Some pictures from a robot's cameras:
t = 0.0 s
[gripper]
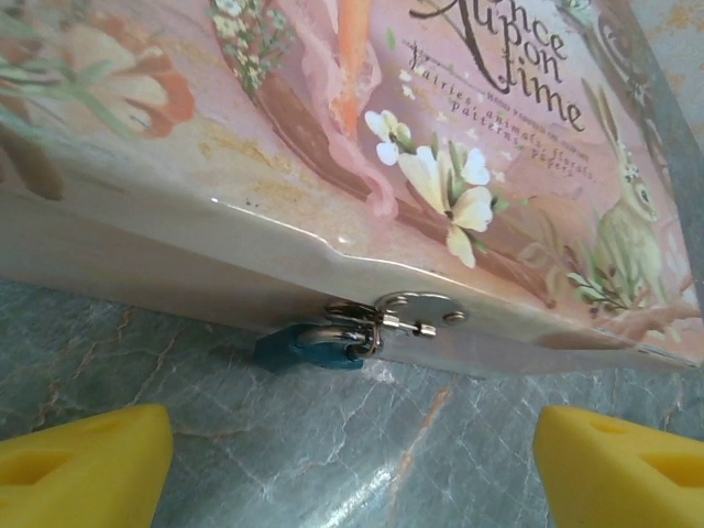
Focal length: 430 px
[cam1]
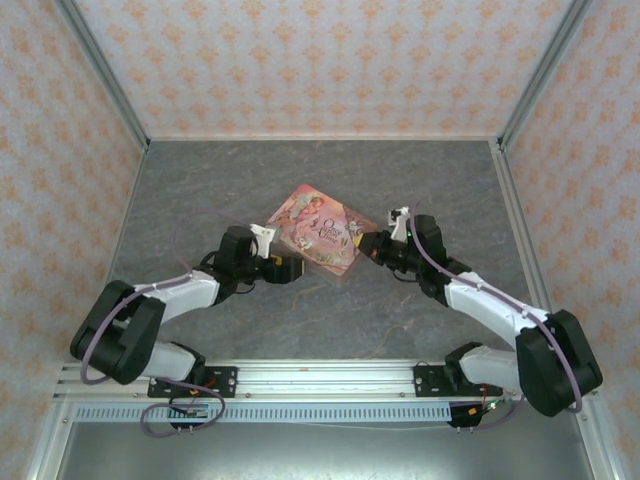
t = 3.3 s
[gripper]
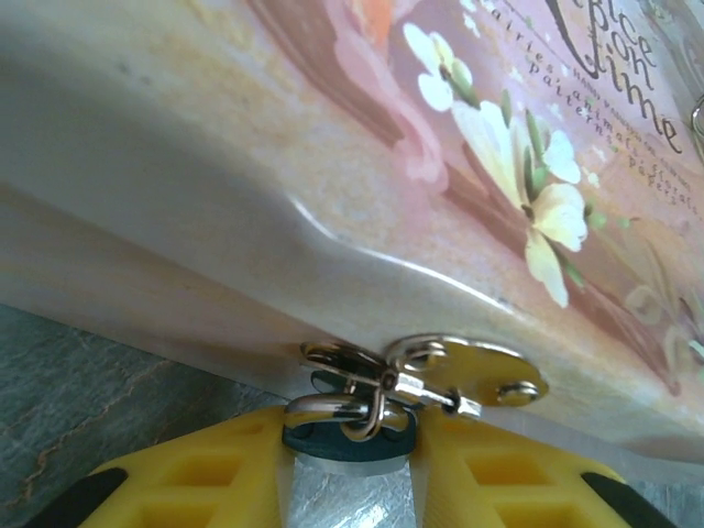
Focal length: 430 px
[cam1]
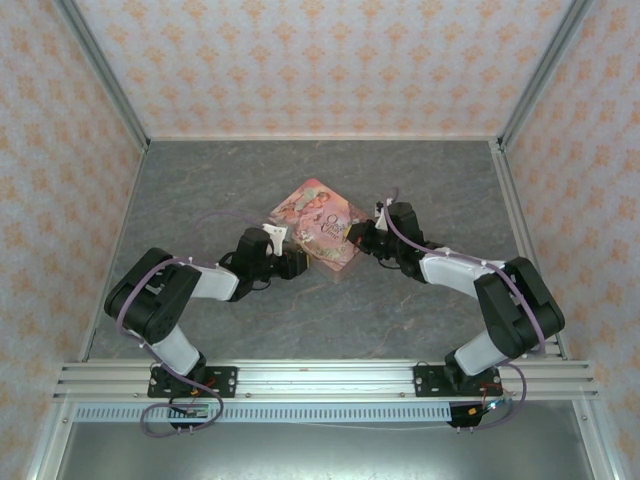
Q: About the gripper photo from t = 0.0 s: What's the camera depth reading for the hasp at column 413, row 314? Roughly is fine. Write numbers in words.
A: four inches
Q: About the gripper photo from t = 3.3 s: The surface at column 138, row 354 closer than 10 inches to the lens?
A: yes
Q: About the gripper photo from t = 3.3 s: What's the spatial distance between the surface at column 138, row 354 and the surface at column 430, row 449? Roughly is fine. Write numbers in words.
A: three inches
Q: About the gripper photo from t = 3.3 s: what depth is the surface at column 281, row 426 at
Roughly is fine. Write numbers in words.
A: three inches
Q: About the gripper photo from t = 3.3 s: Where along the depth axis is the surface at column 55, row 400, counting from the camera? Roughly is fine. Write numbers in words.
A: three inches
